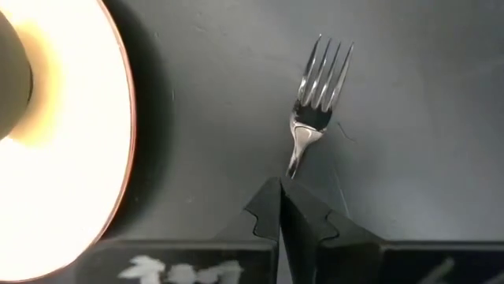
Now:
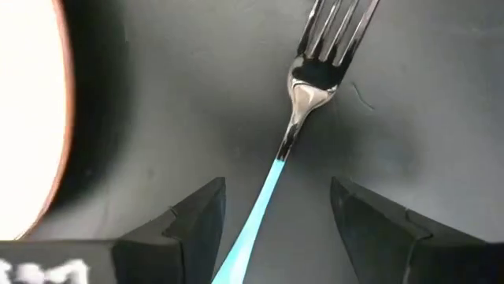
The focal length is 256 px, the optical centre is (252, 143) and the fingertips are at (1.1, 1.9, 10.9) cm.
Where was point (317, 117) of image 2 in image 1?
[313, 150]
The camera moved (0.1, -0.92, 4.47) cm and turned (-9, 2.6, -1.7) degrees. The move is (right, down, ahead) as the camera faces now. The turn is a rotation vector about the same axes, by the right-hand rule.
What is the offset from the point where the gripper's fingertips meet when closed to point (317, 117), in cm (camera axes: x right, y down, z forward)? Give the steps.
In image 1: (313, 150)
Lens distortion: small
With the camera's turn undone = (313, 150) rotated by (9, -2.6, 1.7) degrees = (302, 111)
Parallax in x = 302 - 317 = -15 px
Pixels from centre = 302 - 252 = 50 px
Depth = (focal length · move right - pixels from centre · move ahead) / parallax = (256 · 0.1 - 50 · 4.47) / (-15) = (25.6 - 223.5) / (-15) = -197.9 / (-15) = 13.2 cm
Right of the camera = (x - centre x) · depth / focal length = (317 - 252) · 13.2 / 256 = 3.4 cm
Down from the camera = (y - centre y) · depth / focal length = (117 - 143) · 13.2 / 256 = -1.3 cm
From the fingertips = (right, down, depth) - fingertips = (3.4, -1.3, 13.2) - (1.1, 1.9, 10.9) = (2.3, -3.2, 2.3) cm
Would the fingertips close on that exact spot? no
